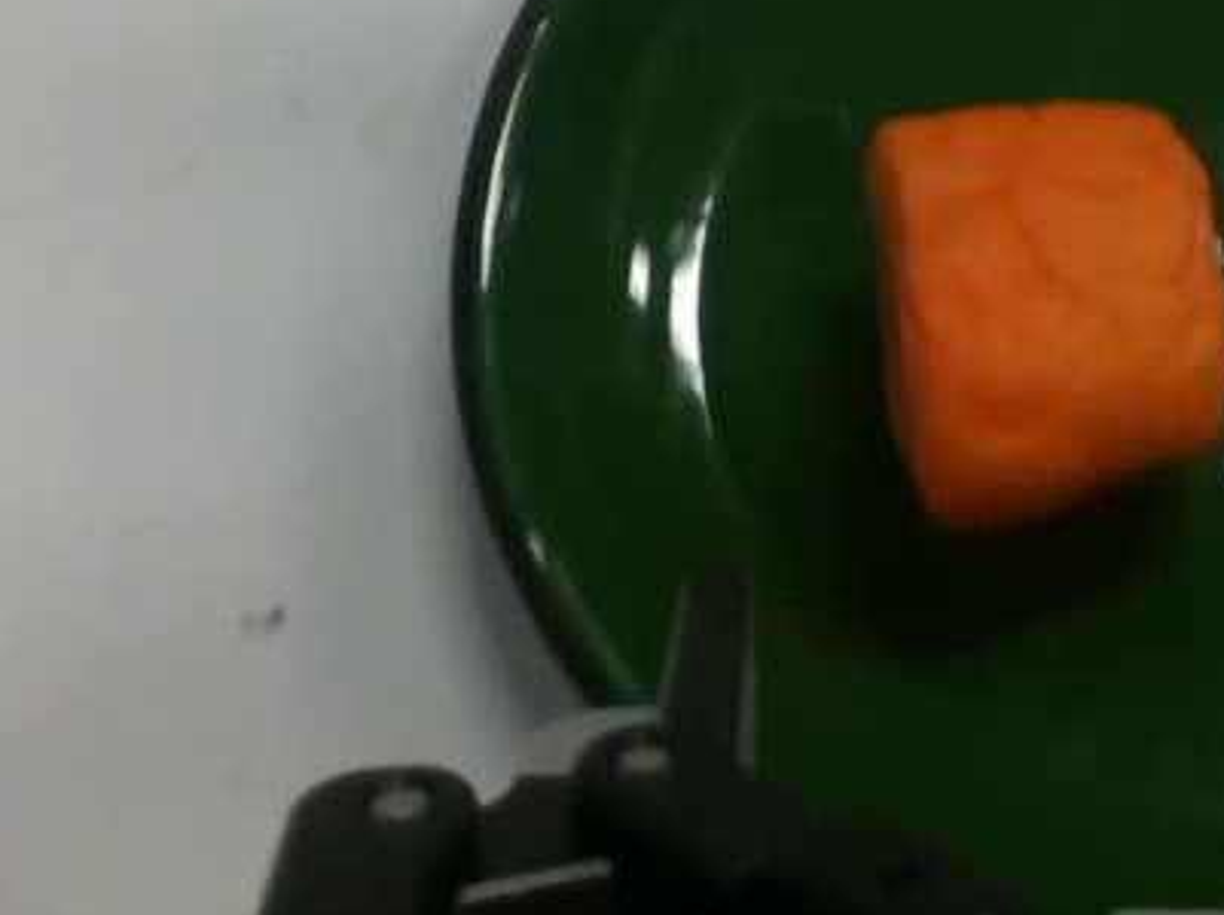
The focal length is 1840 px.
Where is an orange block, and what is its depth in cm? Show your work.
Position in the image: (1051, 291)
Opposite edges: (1023, 109), (1079, 499)
Span in the image = √((1079 − 1023)² + (499 − 109)²) = 394 px
True span ≈ 5.8 cm
Depth = focal length × true span / span in the image = 1840 × 5.8 / 394 = 27.1 cm
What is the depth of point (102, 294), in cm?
33.8
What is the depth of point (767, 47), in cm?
33.0
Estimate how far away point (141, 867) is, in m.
0.302
